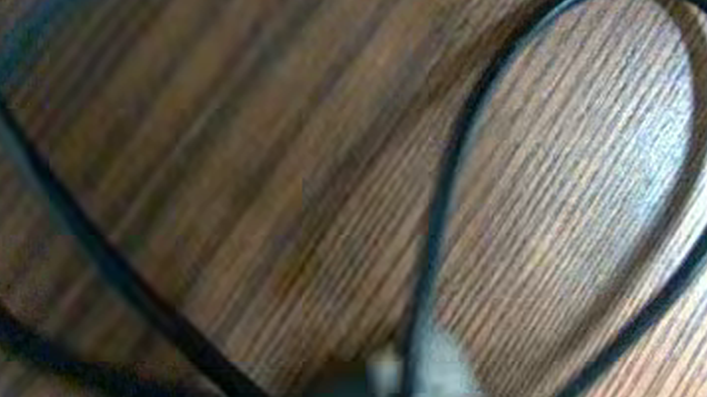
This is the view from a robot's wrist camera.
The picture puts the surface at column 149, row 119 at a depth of 10.5 centimetres.
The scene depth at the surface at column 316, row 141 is 10.6 centimetres.
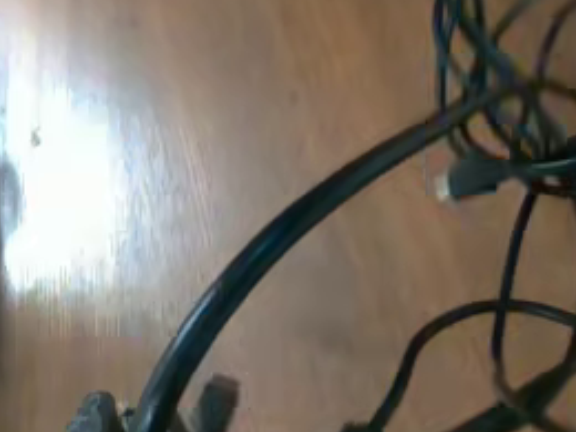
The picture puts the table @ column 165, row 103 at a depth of 46.2 centimetres.
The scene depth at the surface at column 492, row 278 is 36.0 centimetres.
